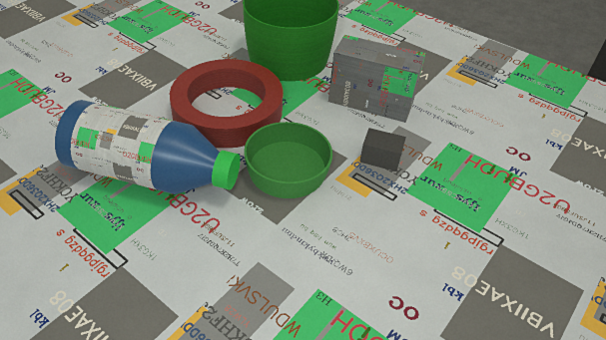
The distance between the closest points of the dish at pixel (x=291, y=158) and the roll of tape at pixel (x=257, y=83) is 7 millimeters.
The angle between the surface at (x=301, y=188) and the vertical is 9 degrees.
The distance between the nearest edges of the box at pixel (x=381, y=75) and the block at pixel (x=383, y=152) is 45 millimeters.
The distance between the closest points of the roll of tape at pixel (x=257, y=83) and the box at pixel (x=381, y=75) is 48 millimeters.
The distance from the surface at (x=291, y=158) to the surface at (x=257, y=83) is 100 millimeters.
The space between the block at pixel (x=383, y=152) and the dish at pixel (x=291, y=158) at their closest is 28 millimeters.
